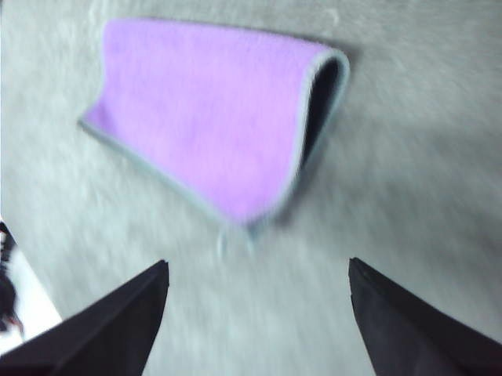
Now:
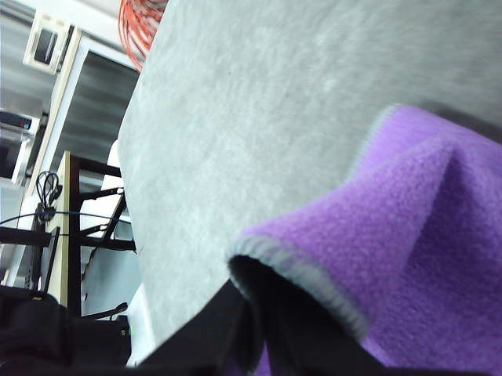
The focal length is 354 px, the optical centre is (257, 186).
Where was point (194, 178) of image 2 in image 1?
[38, 140]
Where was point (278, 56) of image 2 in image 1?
[73, 36]
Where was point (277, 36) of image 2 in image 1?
[71, 25]
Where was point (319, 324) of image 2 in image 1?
on the gripper
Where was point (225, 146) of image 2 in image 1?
[53, 105]
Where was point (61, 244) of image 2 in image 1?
out of view
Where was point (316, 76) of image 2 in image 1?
[92, 36]
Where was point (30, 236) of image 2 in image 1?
out of view
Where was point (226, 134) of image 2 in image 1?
[52, 98]
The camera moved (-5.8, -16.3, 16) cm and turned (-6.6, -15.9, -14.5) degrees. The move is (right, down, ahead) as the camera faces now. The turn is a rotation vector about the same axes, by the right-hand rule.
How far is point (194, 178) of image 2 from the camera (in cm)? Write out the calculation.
In image 1: (38, 140)
Lens distortion: small
Without the rotation = (38, 140) rotated by (6.6, 15.9, 14.5) degrees = (173, 68)
Shift in y = 68 − 178 = -110 px
Pixels from centre = 68 − 186 = -118 px
Depth = (focal length × move down − pixels from centre × move ahead) / shift = (354 × (-16.3) − (-118) × 16) / (-110) = (-5770.2 − (-1888)) / (-110) = -3882.2 / (-110) = 35.3 cm
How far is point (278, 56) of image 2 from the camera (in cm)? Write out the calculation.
In image 1: (73, 36)
Lens distortion: small
Without the rotation = (73, 36) rotated by (6.6, 15.9, 14.5) degrees = (222, -28)
Shift in y = -28 − 56 = -84 px
Pixels from centre = -28 − 186 = -214 px
Depth = (focal length × move down − pixels from centre × move ahead) / shift = (354 × (-16.3) − (-214) × 16) / (-84) = (-5770.2 − (-3424)) / (-84) = -2346.2 / (-84) = 27.9 cm
